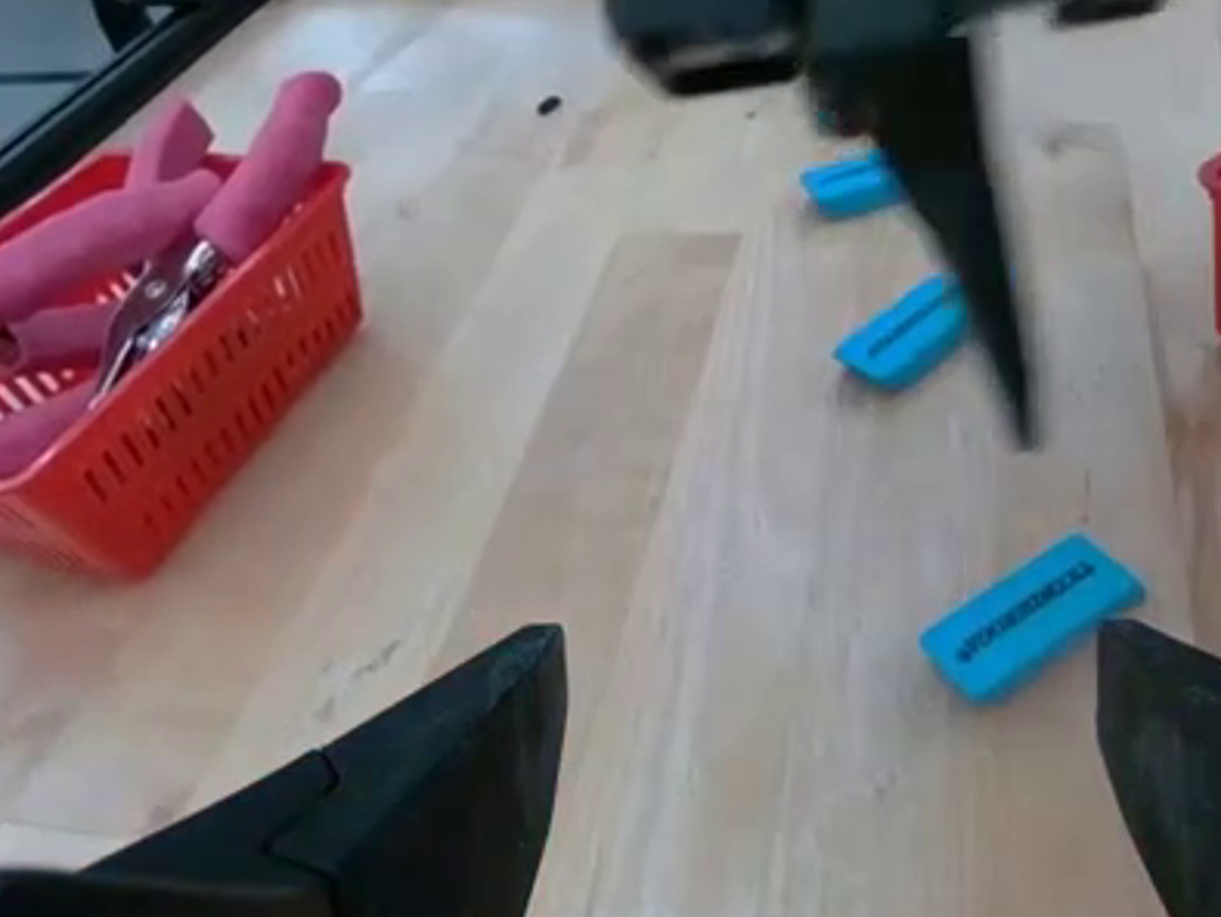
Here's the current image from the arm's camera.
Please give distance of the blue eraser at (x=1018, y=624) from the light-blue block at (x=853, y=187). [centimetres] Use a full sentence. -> The real-world distance between the blue eraser at (x=1018, y=624) and the light-blue block at (x=853, y=187) is approximately 19.8 centimeters.
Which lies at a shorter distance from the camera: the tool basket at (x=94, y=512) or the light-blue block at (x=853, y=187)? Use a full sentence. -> Checking the tool basket at (x=94, y=512) against the light-blue block at (x=853, y=187), the one with less depth is the tool basket.
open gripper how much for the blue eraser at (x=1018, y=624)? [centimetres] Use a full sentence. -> A gripper closing on the blue eraser at (x=1018, y=624) needs an opening of about 2.1 centimeters.
